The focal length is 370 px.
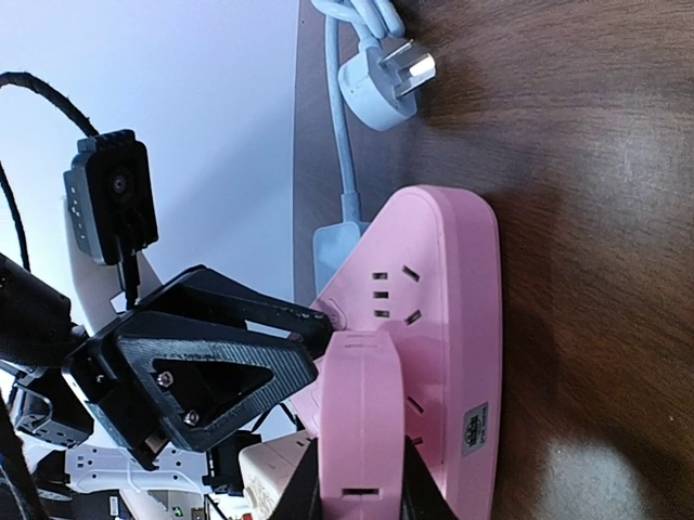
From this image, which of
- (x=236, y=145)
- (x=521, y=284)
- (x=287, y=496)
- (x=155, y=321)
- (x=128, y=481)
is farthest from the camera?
(x=236, y=145)

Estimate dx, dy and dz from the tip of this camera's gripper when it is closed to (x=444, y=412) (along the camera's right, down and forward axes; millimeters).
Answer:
(25, -10, 5)

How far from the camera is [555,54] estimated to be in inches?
3.21

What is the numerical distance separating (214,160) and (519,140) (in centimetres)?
44.8

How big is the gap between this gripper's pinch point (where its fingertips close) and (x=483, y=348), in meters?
0.047

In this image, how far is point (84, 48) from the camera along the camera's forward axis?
0.367 metres

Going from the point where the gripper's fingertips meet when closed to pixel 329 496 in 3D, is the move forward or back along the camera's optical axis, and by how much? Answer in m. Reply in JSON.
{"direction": "back", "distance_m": 0.027}

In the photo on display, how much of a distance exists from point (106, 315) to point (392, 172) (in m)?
0.161

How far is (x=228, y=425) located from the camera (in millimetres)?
132

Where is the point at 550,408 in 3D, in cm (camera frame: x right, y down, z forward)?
(6.0, 4.6, 9.5)

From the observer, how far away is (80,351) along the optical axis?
12.3 centimetres

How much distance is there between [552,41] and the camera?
0.267 ft

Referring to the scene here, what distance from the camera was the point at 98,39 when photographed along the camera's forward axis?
371mm

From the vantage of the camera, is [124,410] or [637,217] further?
[124,410]

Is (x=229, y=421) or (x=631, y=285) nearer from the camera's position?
(x=631, y=285)

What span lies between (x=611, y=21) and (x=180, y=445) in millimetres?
217

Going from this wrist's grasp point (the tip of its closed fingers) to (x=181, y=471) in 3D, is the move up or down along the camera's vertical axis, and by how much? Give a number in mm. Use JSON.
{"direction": "down", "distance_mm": 205}

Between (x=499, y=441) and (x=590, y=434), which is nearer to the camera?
(x=590, y=434)

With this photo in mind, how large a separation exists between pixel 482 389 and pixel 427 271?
0.040 m

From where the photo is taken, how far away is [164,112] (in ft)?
1.416

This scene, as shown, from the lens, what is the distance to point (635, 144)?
64 mm

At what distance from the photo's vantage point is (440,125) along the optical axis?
0.143 metres

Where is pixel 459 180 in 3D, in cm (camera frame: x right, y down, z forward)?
(4.1, -3.0, 13.5)

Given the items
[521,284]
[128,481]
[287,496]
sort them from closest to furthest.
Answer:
[287,496]
[521,284]
[128,481]

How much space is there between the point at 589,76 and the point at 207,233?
1.640 feet

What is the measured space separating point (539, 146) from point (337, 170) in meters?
0.207

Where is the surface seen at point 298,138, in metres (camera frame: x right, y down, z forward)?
(-0.066, -0.147, 0.434)
